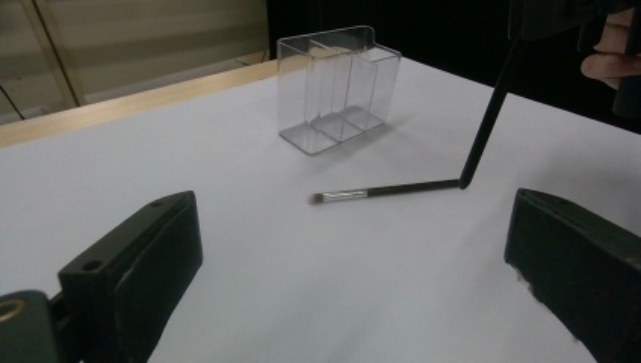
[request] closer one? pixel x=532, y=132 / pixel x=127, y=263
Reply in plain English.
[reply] Looks like pixel x=127, y=263.
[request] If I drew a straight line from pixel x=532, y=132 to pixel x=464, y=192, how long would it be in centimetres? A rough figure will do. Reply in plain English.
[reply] It comes to 19 centimetres.
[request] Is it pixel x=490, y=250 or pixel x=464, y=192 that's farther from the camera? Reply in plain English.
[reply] It would be pixel x=464, y=192.
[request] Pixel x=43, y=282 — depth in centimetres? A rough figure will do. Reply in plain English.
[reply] Pixel x=43, y=282 sits about 20 centimetres away.
